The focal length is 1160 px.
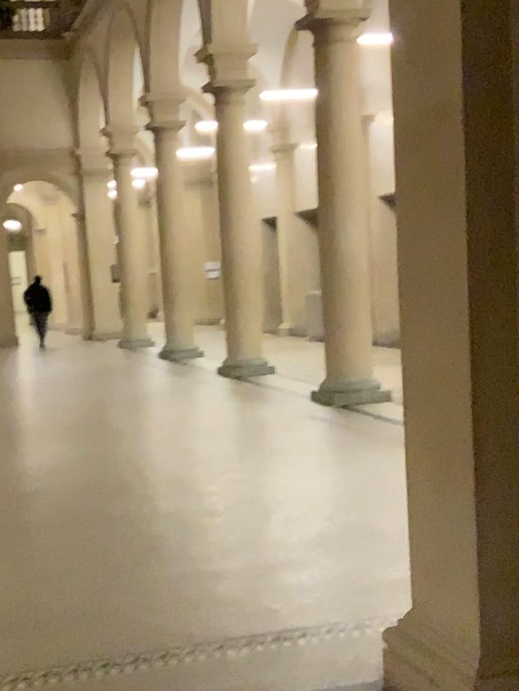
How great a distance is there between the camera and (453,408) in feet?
12.8

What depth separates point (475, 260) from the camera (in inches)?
150

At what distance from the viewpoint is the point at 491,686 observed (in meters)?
3.78

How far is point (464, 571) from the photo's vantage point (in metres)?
3.84
